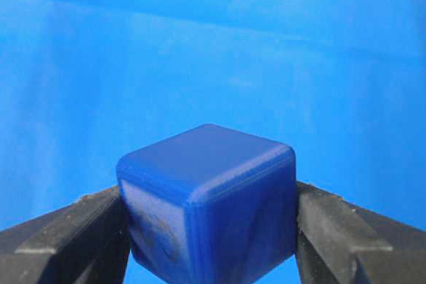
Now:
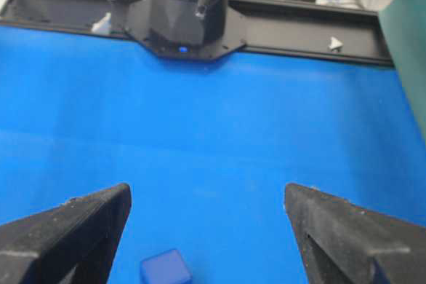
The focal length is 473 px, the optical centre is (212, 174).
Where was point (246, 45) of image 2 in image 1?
out of view
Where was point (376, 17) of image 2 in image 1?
out of view
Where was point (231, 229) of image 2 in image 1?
[276, 130]
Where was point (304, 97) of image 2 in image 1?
out of view
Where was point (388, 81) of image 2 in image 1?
out of view
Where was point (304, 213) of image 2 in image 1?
on the gripper
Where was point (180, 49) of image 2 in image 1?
out of view
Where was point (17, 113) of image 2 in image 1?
out of view
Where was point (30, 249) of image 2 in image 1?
on the gripper
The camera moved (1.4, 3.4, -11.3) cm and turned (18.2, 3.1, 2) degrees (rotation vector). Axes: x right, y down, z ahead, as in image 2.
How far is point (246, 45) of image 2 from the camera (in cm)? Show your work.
Same point in image 1: out of view, so can't triangulate
Depth ≈ 78.5 cm
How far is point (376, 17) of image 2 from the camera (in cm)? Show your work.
Same point in image 1: out of view, so can't triangulate
Depth ≈ 90.7 cm
